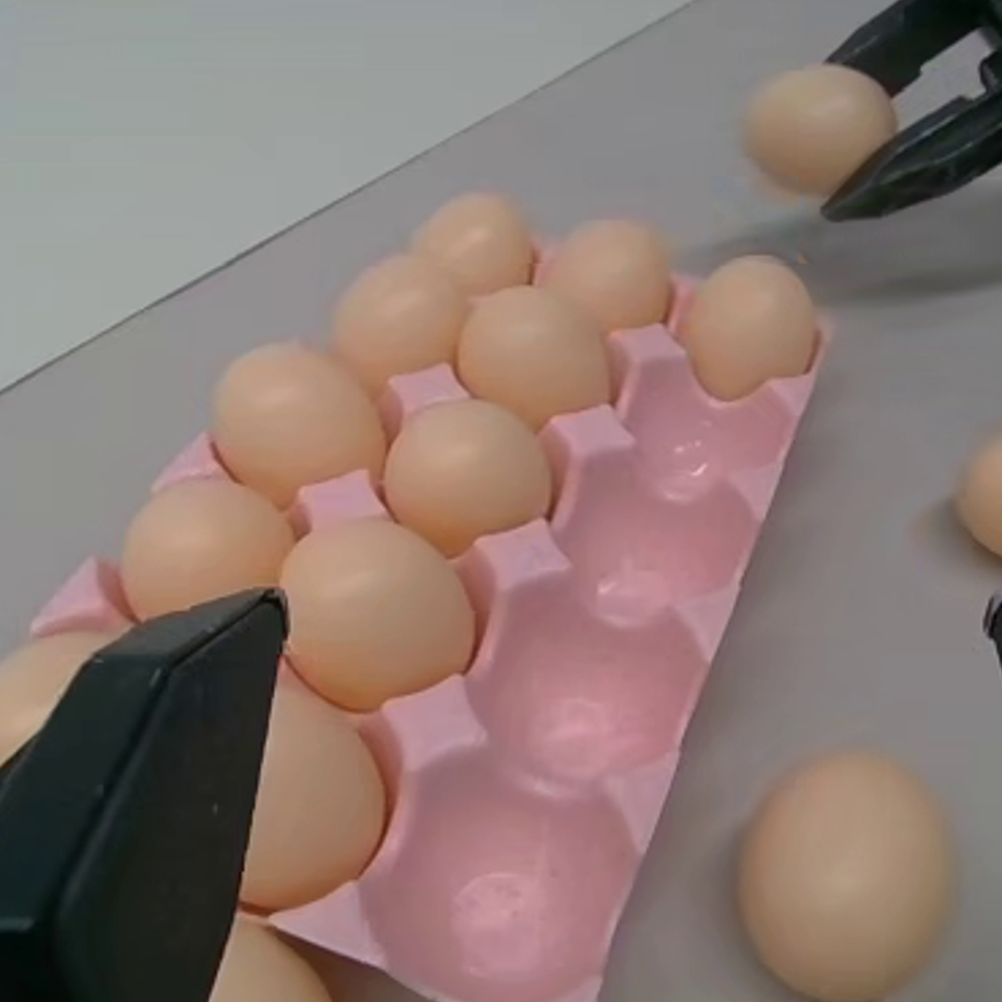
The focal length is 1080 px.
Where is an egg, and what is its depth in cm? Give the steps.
Pixel: (848, 851)
Opposite edges: (739, 878), (954, 878)
Apparent size = 954 - 739 = 215 px
Physical size ≈ 3.8 cm
Depth = focal length * physical size / apparent size = 1080 * 3.8 / 215 = 19.1 cm
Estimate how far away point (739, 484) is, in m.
0.25
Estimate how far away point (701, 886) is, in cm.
21.4
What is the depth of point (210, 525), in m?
0.22
